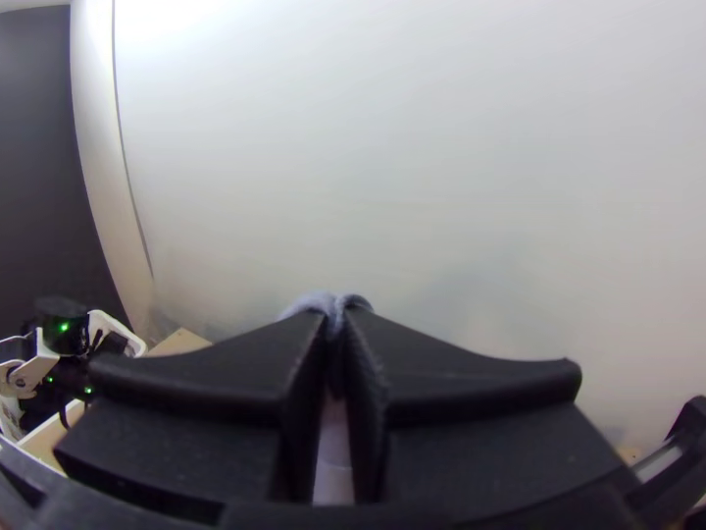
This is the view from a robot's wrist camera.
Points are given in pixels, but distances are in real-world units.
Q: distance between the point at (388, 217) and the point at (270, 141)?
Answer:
roughly 28.4 centimeters
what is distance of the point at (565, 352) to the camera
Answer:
It's 55.3 centimeters away.
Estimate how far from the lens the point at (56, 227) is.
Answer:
That's 112.8 centimeters.
